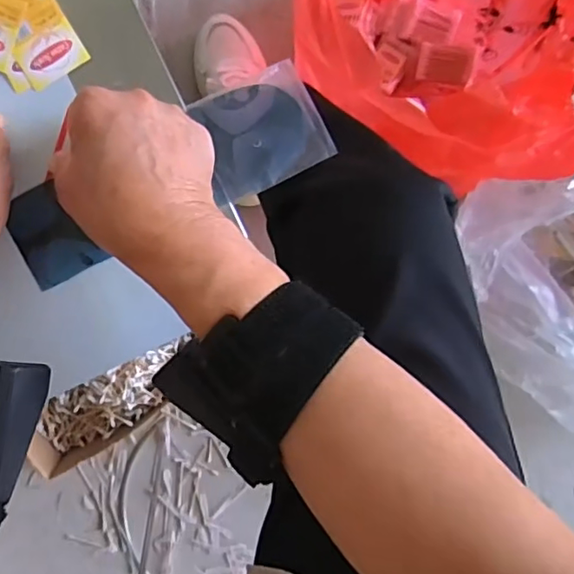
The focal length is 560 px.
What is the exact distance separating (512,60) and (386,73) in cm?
15.7

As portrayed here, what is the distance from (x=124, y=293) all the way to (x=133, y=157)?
4.40 inches

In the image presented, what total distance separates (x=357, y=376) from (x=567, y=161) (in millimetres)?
428

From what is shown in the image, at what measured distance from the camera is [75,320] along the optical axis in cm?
34.8

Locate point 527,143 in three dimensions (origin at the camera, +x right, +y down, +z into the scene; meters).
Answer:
(0.220, -0.135, 0.550)

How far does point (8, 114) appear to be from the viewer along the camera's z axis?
0.32 meters

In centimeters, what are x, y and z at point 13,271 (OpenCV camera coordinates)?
(-17.2, -0.9, 33.5)

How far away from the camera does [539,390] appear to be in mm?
846

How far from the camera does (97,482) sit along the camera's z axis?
0.82 meters

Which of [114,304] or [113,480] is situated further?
[113,480]

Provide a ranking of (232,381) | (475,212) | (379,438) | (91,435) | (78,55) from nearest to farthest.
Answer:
(379,438), (232,381), (78,55), (475,212), (91,435)

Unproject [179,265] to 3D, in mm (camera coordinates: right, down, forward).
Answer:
(-51, -10, 258)

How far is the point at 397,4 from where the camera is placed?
30.03 inches

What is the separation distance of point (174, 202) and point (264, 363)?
89 mm

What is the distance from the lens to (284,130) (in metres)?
0.35

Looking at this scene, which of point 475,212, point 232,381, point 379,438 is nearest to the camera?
point 379,438

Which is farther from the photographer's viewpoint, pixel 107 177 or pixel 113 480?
pixel 113 480

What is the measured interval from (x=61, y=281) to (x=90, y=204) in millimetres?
96

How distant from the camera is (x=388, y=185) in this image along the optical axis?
363 millimetres

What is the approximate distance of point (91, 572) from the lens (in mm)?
840

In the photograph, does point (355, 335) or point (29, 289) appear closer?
point (355, 335)

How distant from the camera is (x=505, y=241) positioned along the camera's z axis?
25.76 inches

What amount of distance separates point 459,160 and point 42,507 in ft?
2.44
